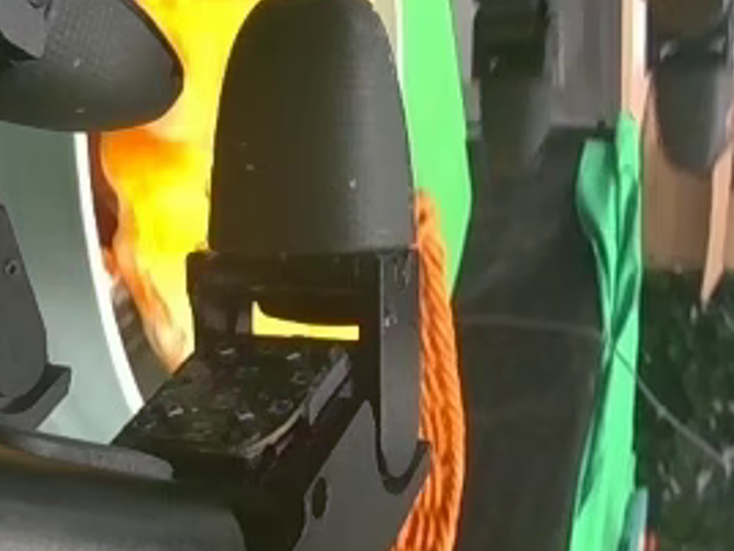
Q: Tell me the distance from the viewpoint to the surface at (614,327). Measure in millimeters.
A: Looks like 1179 millimeters.
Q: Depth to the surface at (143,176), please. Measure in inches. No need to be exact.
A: Roughly 9 inches from the viewpoint.
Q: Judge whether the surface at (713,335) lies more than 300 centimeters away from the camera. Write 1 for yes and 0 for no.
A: 1
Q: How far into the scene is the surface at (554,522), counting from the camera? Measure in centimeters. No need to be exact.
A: 102 centimeters, roughly.
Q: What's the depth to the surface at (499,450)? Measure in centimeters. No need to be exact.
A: Close to 108 centimeters.
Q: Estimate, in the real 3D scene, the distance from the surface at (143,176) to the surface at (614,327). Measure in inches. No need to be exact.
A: Roughly 39 inches.
